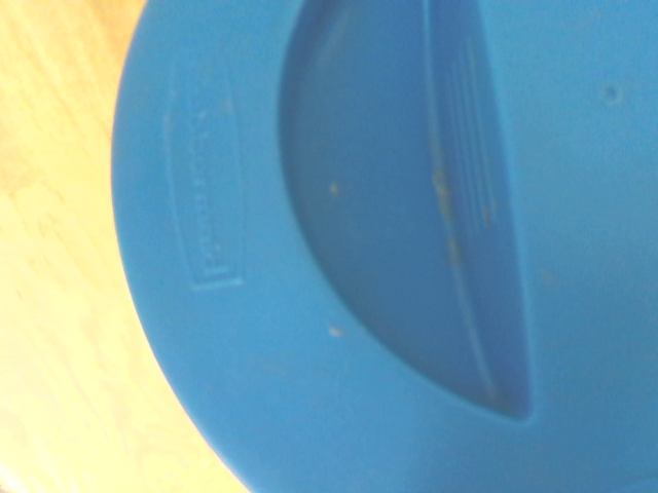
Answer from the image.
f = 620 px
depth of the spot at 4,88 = 0.30 m
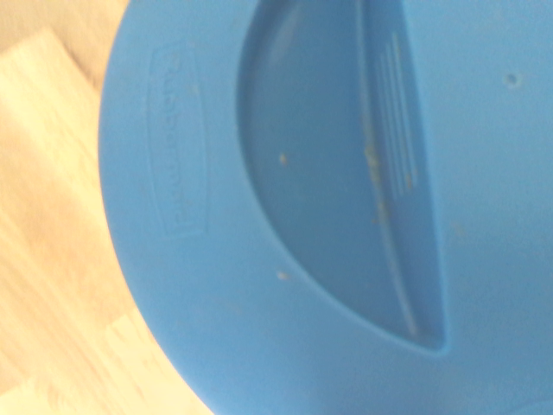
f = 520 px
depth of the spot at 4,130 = 0.36 m
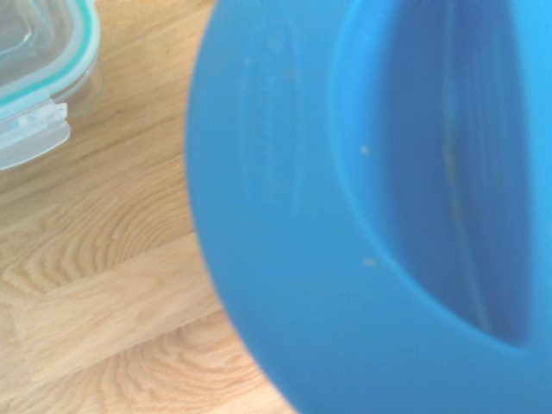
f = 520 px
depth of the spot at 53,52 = 0.28 m
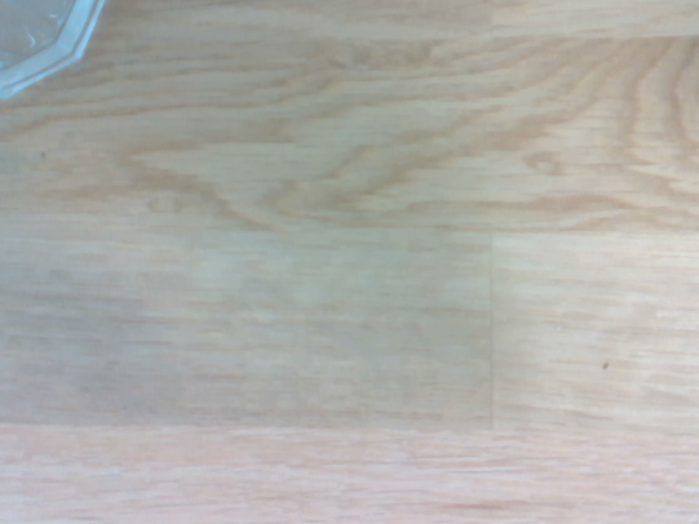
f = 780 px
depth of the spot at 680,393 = 0.20 m
